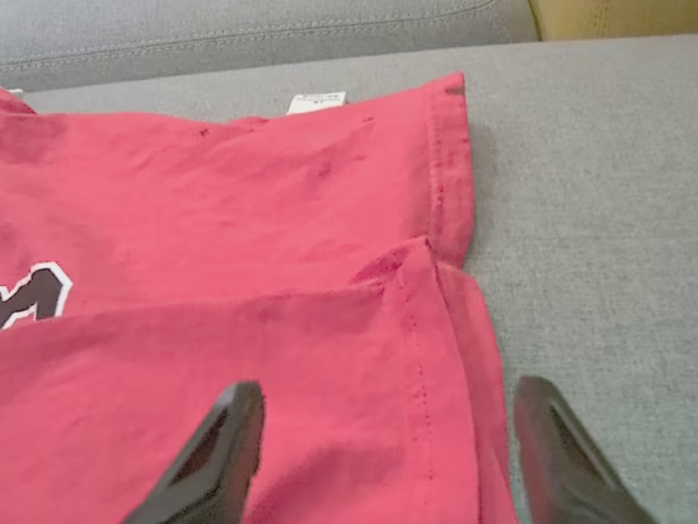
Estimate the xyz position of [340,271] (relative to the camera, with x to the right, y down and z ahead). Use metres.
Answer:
(-0.003, 0.003, 0.199)

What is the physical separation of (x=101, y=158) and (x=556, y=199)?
187mm

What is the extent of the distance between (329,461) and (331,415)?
0.56 inches

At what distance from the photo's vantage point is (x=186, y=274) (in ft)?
0.696

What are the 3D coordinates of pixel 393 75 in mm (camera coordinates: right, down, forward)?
(24, -97, 346)

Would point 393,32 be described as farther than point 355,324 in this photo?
Yes

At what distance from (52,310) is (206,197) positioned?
6.9 centimetres

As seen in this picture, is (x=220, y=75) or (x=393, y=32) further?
(x=393, y=32)

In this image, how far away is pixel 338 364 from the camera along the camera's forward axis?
6.68 inches

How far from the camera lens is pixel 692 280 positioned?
202 mm

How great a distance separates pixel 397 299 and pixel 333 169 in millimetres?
81

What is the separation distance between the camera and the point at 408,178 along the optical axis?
0.223m

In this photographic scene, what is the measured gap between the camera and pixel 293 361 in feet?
0.567

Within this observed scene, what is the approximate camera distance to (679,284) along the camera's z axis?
20.2 centimetres

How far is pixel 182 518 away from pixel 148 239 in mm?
172

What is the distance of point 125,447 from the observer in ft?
0.536

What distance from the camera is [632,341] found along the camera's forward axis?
0.614 ft

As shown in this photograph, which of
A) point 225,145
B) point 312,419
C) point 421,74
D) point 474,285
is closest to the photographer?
point 312,419

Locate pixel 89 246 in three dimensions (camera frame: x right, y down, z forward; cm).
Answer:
(-9.1, -0.5, 22.7)

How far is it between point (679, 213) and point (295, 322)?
0.489 feet

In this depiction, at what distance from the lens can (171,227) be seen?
23.3cm

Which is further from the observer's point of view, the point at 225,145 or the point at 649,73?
the point at 649,73

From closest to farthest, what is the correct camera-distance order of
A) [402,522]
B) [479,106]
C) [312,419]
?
[402,522], [312,419], [479,106]
